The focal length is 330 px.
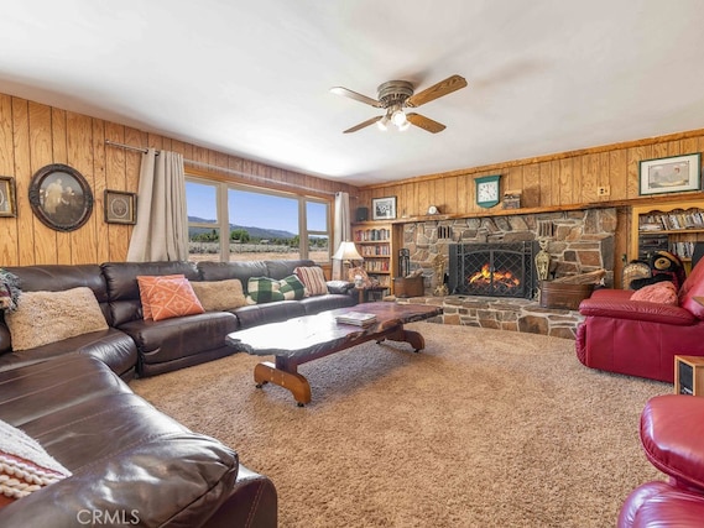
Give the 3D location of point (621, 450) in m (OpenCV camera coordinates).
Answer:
(1.27, 0.88, 1.58)

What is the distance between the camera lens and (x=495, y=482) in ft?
4.47

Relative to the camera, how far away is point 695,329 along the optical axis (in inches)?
86.3

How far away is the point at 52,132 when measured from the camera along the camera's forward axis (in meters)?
2.80

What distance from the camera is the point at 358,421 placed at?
1847mm

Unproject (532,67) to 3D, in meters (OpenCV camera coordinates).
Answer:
(1.22, -1.34, 2.26)

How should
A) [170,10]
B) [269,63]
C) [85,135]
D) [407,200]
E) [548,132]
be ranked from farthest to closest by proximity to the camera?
[407,200] → [548,132] → [85,135] → [269,63] → [170,10]

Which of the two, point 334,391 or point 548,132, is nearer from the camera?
point 334,391

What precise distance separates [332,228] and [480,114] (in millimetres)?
3207

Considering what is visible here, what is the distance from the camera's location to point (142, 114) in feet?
9.69

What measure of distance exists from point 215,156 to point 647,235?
5029 mm

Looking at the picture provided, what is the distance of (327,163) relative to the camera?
4.56m

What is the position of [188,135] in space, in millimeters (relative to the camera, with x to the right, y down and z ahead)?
(-1732, -1364, 3466)

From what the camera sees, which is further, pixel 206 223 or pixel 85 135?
pixel 206 223

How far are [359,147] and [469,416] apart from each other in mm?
3077

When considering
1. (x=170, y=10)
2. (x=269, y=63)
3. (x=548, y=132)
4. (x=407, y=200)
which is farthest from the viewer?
(x=407, y=200)

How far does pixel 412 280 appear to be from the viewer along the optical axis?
493cm

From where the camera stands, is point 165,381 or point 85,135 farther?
point 85,135

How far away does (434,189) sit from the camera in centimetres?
533

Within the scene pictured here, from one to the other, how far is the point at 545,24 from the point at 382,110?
1.39m

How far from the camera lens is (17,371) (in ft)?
5.28

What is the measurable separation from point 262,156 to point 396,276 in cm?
284

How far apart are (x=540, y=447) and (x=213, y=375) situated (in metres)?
2.20
